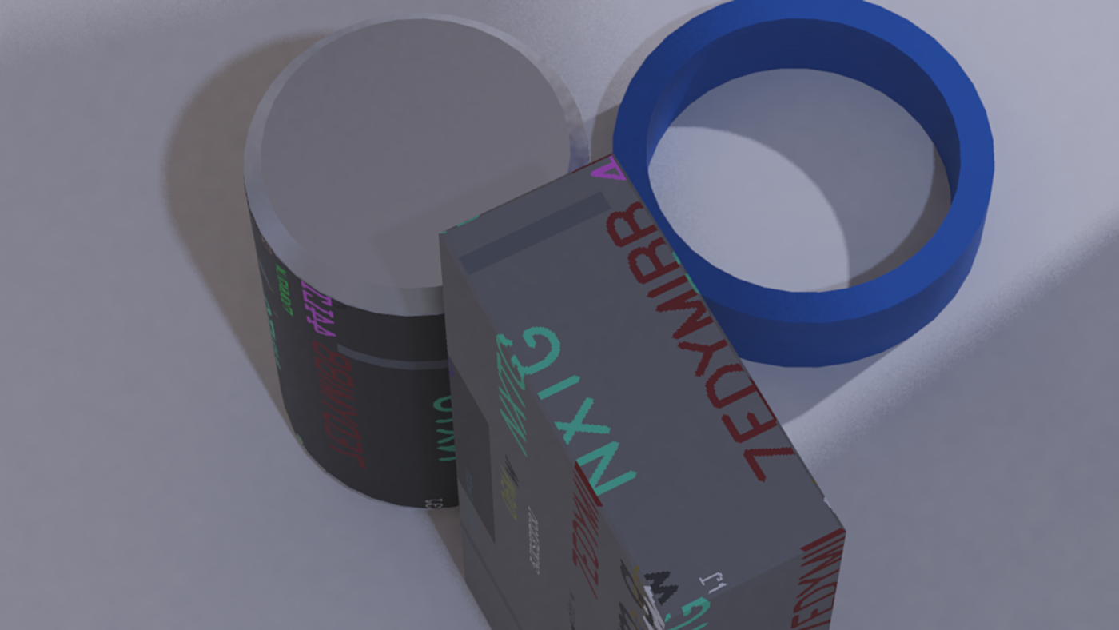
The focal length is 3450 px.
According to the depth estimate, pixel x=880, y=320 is 0.818 m from the camera.
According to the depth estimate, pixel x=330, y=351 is 0.749 m from the camera.
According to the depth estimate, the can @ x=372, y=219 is 0.727 m from the camera.
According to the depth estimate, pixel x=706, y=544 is 0.624 m from the camera.
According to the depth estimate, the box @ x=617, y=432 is 0.634 m from the camera.
